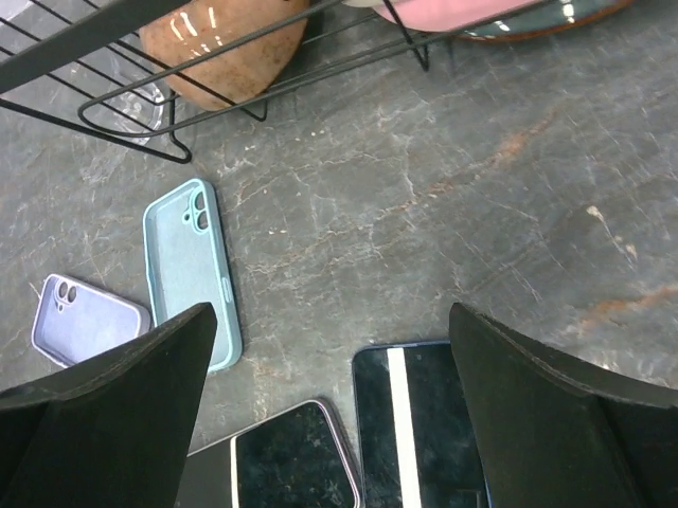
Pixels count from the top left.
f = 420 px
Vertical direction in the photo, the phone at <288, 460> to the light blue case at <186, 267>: up.
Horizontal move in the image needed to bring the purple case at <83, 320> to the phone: right.
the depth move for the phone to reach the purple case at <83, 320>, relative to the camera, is farther
